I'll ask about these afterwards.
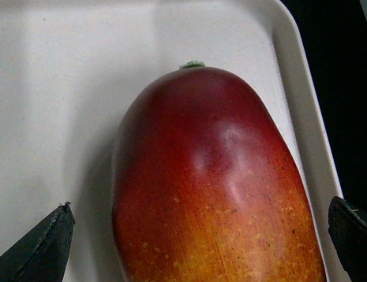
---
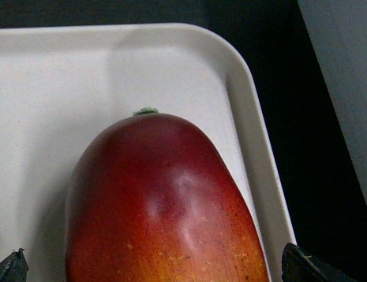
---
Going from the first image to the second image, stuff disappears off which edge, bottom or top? Bottom
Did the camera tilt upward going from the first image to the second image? Yes
